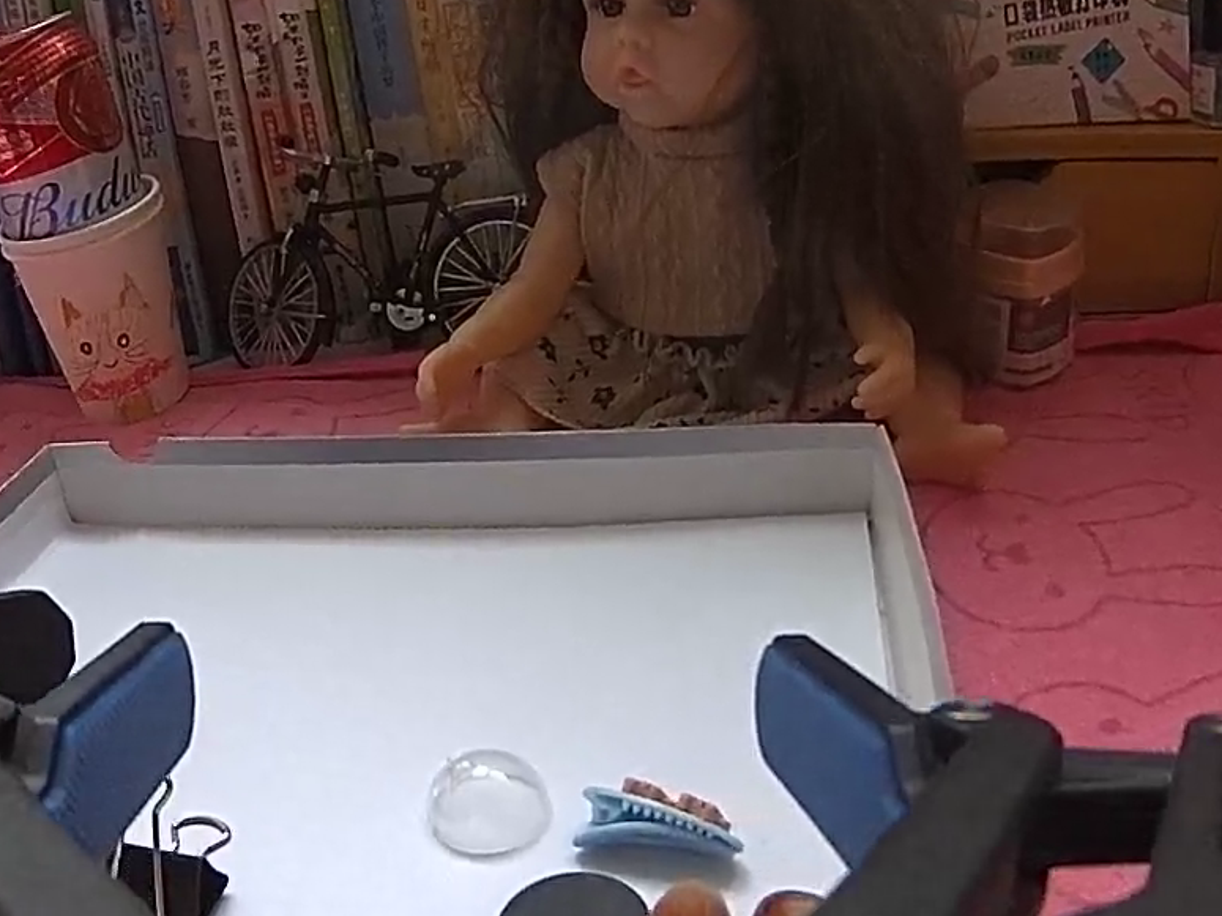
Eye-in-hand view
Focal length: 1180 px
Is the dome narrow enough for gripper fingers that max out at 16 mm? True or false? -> false
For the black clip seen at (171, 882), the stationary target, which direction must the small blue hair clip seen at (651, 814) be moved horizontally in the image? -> left
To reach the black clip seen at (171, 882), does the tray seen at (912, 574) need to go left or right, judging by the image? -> left
